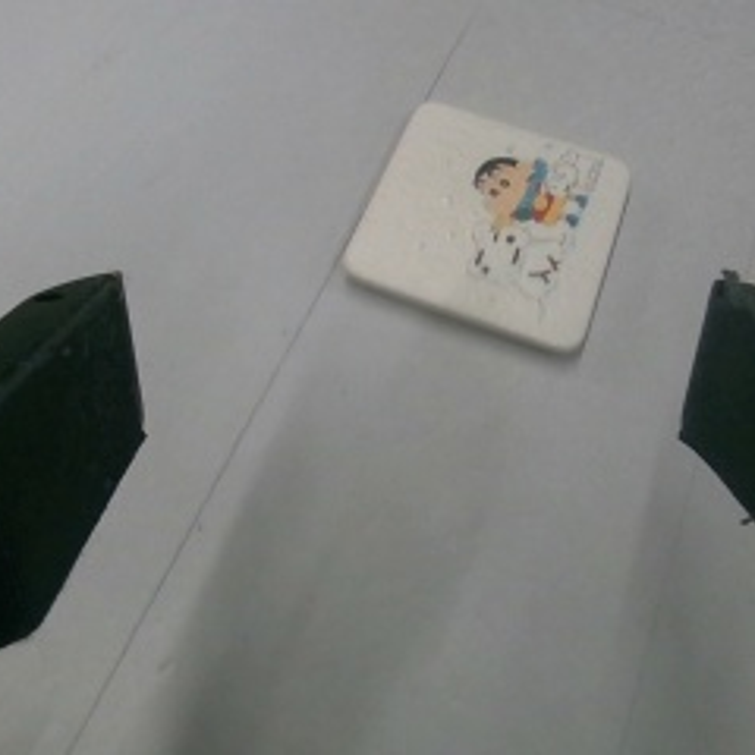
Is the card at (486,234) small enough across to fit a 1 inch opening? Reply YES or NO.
NO
